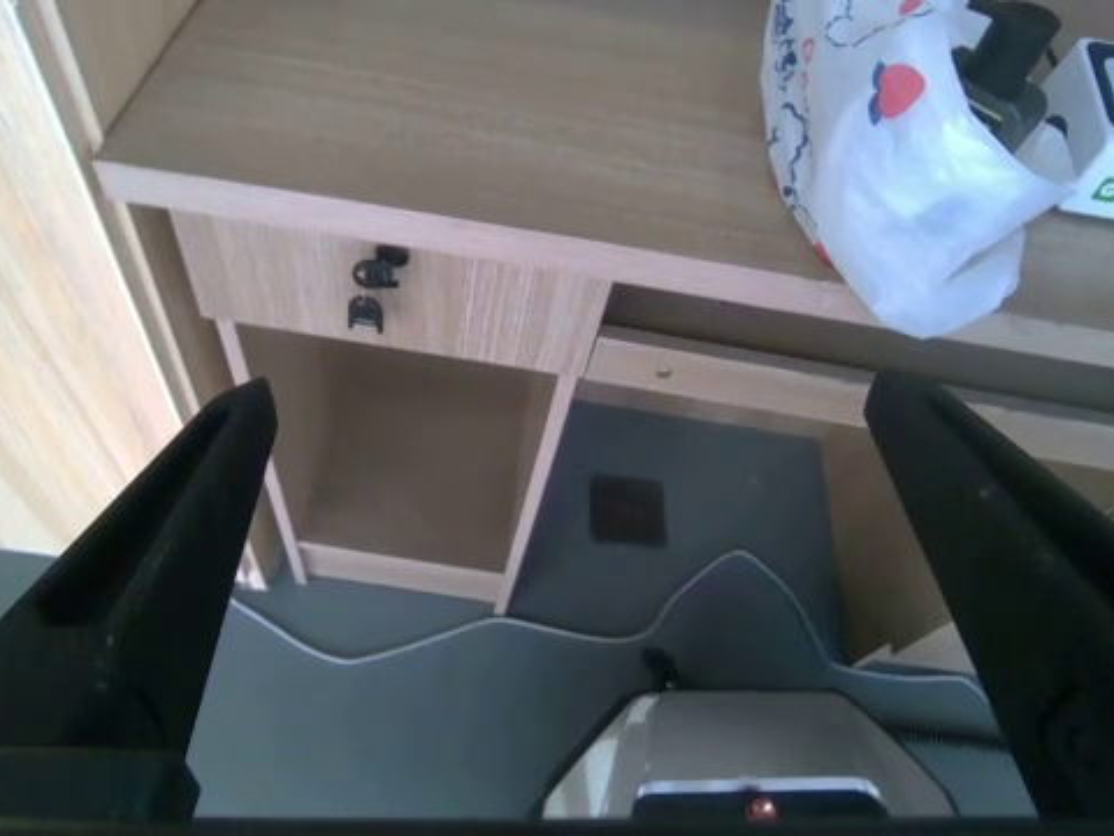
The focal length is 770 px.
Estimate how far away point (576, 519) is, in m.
1.122
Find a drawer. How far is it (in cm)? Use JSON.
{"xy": [483, 312], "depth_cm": 52.9}
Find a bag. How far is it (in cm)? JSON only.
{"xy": [910, 196], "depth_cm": 37.7}
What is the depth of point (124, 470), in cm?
74.9
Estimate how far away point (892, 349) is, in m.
0.539
